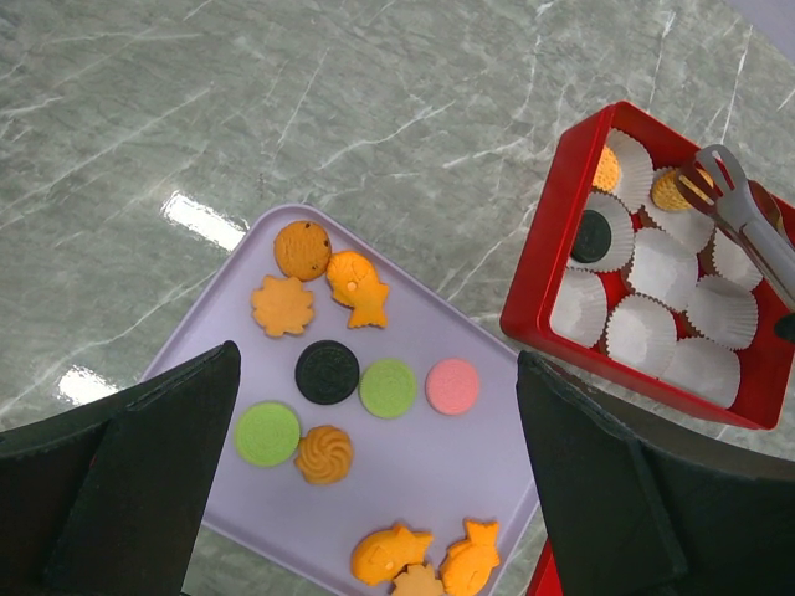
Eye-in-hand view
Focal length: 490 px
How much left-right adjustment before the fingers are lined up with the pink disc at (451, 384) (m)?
0.048 right

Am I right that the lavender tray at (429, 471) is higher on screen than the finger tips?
no

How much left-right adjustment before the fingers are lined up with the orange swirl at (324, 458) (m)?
0.045 left

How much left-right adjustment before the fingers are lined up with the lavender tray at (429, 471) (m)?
0.031 right

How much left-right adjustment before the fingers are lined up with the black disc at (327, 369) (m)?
0.044 left

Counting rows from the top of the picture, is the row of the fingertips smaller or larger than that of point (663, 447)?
smaller

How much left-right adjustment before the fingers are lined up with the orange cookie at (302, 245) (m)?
0.063 left

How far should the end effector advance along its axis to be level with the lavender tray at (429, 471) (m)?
0.057

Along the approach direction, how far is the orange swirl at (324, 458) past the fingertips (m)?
0.050

